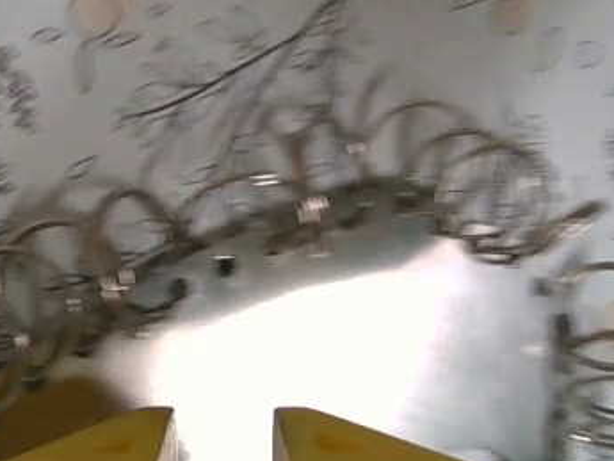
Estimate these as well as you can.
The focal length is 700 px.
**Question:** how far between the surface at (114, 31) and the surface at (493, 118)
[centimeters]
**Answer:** Around 8.2 centimetres, point to point.

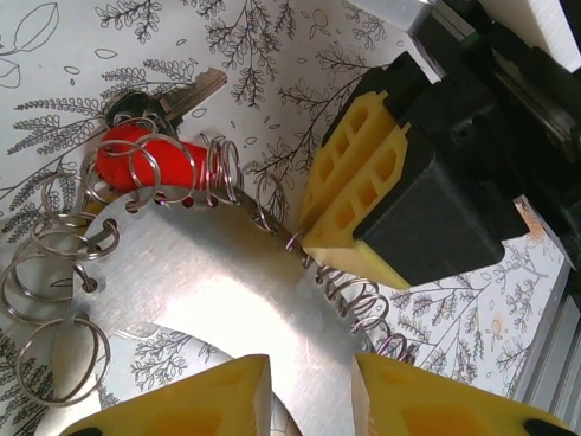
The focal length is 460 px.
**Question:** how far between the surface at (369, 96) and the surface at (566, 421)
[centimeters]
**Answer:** Around 28.2 centimetres, point to point.

